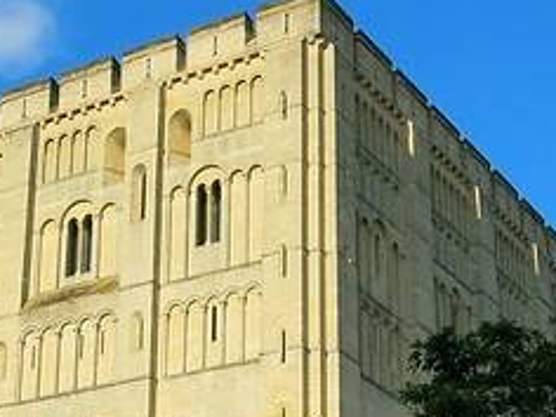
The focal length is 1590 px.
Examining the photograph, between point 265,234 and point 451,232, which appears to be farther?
point 451,232

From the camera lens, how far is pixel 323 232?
46632 mm

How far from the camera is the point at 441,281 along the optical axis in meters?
54.4

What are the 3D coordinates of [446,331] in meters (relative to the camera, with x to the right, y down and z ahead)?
(1.41, 1.03, 13.42)

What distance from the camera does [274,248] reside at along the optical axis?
46.8m

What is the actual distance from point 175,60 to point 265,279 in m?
9.45

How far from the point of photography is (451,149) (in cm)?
5803

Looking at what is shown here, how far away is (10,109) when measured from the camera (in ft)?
185

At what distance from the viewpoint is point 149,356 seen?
4785cm

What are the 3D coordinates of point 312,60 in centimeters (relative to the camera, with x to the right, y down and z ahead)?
(104, -456, 4894)

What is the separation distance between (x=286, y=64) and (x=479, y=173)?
13740mm

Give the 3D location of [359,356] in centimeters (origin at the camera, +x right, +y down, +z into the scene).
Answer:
(236, 432, 4632)

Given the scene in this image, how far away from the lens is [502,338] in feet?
43.2

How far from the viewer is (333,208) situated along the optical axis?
46747mm

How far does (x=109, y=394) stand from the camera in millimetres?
48406

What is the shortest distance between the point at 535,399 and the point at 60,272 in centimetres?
4078

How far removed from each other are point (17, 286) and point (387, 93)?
1387 centimetres

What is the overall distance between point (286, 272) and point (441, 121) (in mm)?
13714

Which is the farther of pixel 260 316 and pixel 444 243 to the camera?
pixel 444 243

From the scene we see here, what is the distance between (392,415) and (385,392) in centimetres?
88
